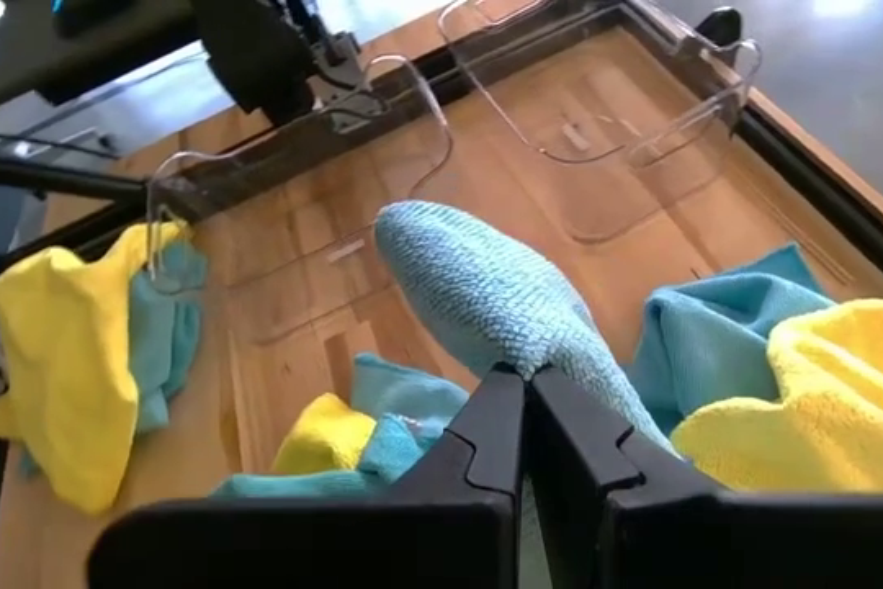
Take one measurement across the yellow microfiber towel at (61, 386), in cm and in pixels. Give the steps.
Actual span ≈ 20.0 cm
Endpoints: (55, 490), (70, 250)
Apparent span = √((70 - 55)² + (490 - 250)²) = 240 px
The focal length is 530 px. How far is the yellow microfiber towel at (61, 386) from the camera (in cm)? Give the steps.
Depth = focal length × actual span / apparent span = 530 × 20.0 / 240 = 44.2 cm
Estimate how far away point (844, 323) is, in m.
0.318
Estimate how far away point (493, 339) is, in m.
0.112
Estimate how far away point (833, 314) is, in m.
0.321
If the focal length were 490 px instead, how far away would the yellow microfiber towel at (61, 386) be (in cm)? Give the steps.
Depth = focal length × actual span / apparent span = 490 × 20.0 / 240 = 40.8 cm
